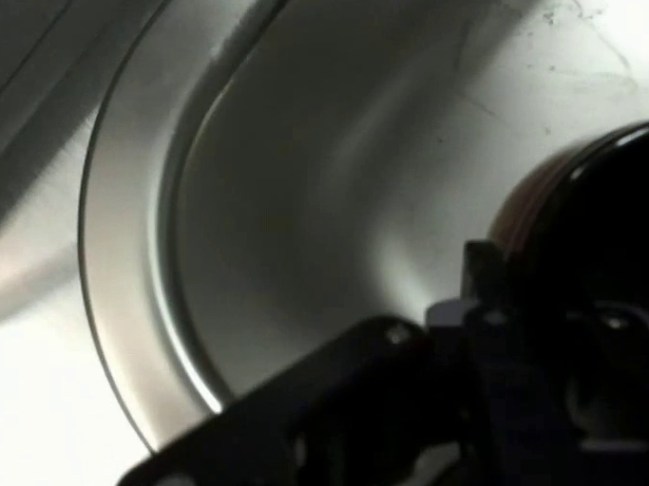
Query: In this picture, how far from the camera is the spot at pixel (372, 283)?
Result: Approx. 34.1cm.
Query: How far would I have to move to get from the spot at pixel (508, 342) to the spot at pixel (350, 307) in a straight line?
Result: Approx. 21.6cm.
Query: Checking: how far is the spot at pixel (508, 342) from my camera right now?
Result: Approx. 11.6cm.
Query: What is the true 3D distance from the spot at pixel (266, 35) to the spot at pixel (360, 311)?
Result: Approx. 15.1cm.
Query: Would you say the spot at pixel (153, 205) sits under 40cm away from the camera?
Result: Yes.
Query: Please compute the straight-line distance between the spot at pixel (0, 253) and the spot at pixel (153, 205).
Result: Approx. 7.1cm.
